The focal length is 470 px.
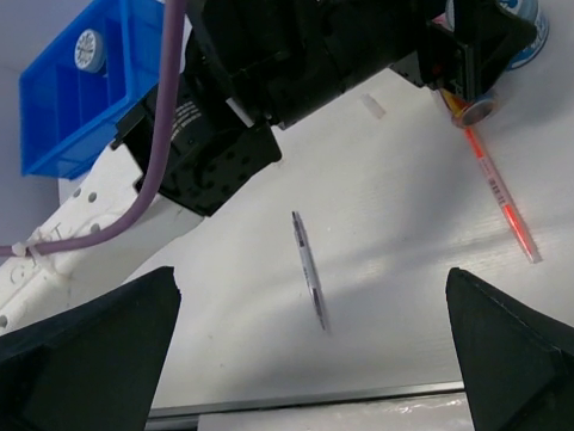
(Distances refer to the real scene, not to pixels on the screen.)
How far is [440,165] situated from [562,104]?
113mm

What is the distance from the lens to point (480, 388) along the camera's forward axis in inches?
4.37

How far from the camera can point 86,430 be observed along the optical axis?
0.098 m

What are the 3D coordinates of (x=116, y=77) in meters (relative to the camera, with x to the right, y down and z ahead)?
(-0.259, -0.212, 0.740)

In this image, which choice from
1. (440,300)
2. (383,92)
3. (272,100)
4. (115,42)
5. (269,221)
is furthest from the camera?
(115,42)

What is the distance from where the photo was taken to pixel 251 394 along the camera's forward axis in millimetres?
571

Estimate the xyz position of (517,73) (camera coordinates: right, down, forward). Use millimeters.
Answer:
(199, -123, 388)

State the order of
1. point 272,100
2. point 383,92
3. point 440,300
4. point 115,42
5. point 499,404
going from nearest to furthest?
point 499,404
point 272,100
point 440,300
point 383,92
point 115,42

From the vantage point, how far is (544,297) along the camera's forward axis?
36.1 cm

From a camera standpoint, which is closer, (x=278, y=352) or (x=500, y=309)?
(x=500, y=309)

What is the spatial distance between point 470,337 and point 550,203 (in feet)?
0.981

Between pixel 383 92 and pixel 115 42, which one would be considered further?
pixel 115 42

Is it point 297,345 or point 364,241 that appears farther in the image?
point 297,345

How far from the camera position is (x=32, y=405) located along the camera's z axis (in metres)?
0.081

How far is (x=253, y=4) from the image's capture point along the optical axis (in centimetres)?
23.6

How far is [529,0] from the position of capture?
32.5 centimetres

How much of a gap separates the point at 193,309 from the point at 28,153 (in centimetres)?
45.8

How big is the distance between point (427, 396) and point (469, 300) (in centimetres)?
34.2

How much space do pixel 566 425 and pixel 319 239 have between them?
44.8 centimetres

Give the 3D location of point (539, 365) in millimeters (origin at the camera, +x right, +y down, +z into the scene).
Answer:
(45, 27, 79)

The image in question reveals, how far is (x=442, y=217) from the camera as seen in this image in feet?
1.394

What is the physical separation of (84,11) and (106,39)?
0.054 metres

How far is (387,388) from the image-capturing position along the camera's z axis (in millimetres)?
450
